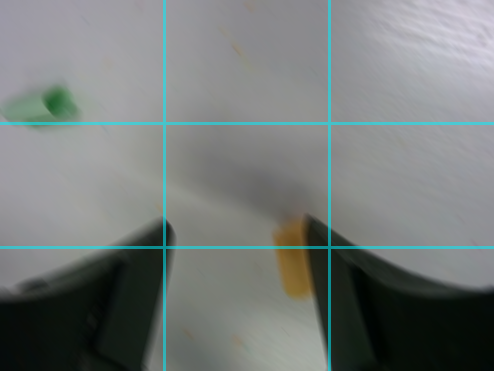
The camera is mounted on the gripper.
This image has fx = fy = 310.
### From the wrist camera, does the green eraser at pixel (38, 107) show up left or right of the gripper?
Left, as far as I can tell.

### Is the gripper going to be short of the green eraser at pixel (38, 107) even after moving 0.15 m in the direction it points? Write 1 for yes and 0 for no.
0

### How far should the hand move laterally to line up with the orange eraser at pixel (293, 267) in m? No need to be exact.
Maybe 0.03 m to the right.

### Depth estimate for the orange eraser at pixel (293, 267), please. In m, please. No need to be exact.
It's about 0.18 m away.

